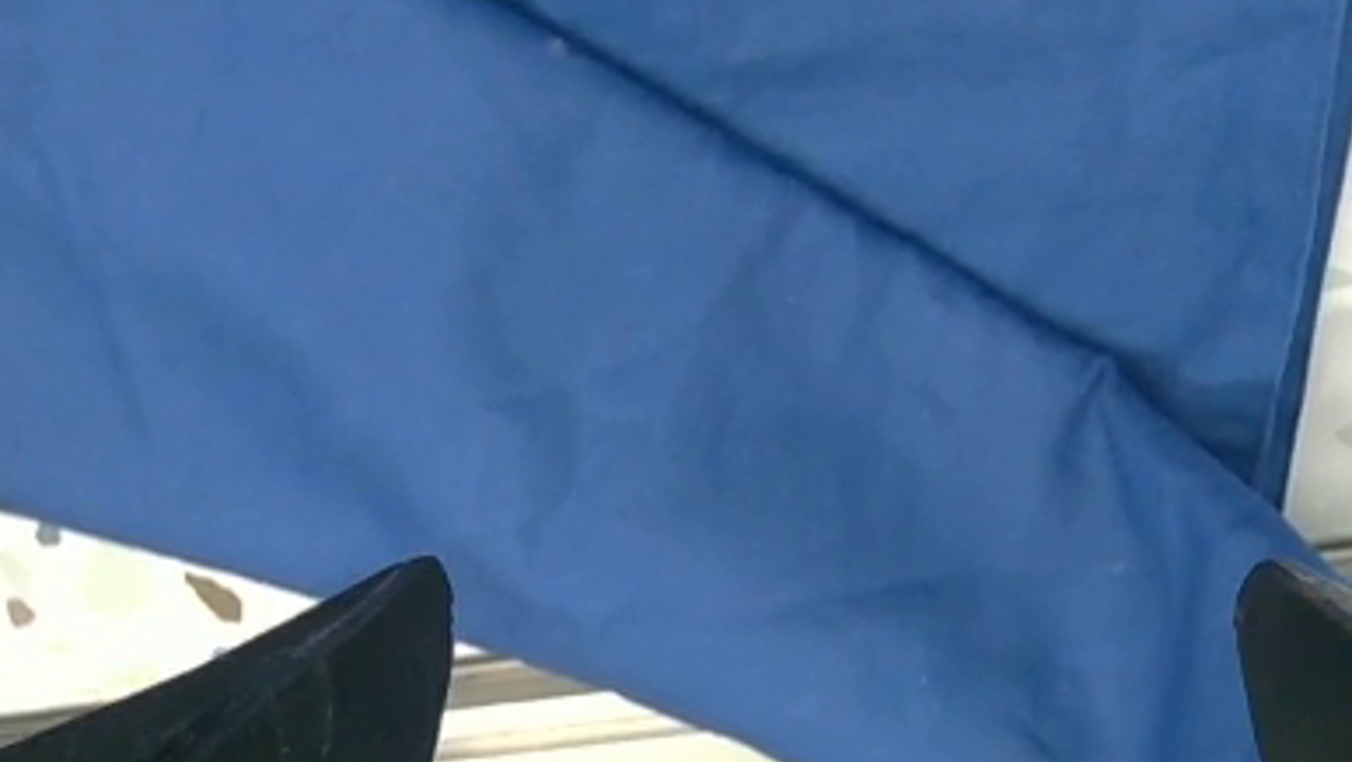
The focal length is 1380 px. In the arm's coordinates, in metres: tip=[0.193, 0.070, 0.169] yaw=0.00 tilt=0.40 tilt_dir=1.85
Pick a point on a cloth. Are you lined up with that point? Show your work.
Cloth: at (644, 96)
Going straight down, the gripper lands at: (938, 166)
Error right in the image ≈ -0.060 m
Error up in the image ≈ 0.014 m
Image right, in the arm's axes = (cos(yaw), sin(yaw)) = (cos(0.00), sin(0.00)) = (1.000, 0.000)
Image up, in the arm's axes = (-sin(yaw), cos(yaw)) = (0.000, 1.000)
Move = error right * image right + error up * image up = -0.060 * (1.000, 0.000) + 0.014 * (0.000, 1.000) = (-0.060, 0.014) m
New position = tip + move = (0.193, 0.070) + (-0.060, 0.014) = (0.133, 0.084) m
Length of the move = sqrt((-0.060)^2 + 0.014^2) = 0.062 m
Lined up (within 0.02 m)? 0.062 >= 0.02, so no
